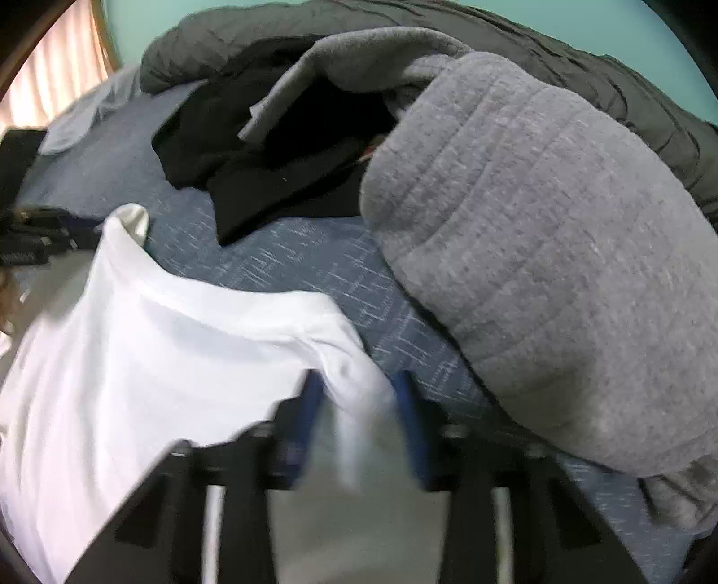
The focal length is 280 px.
Operator: Find the real distance, not the image one, between the spot at column 386, row 281 and the spot at column 340, row 397. I need it in centimetres. A rough figure will do.
Robot: About 8 cm.
Operator: What's the camera's distance to the spot at column 435, row 386 (centimetres)? A rough figure will do.
Robot: About 15 cm.
Operator: Looking at this photo, what's the depth of the spot at column 213, row 263 (centimetres)? A rough figure will do.
Robot: About 19 cm.
Operator: the depth at the spot at column 419, row 531 (centimetres)? A rough figure will do.
Robot: About 10 cm.
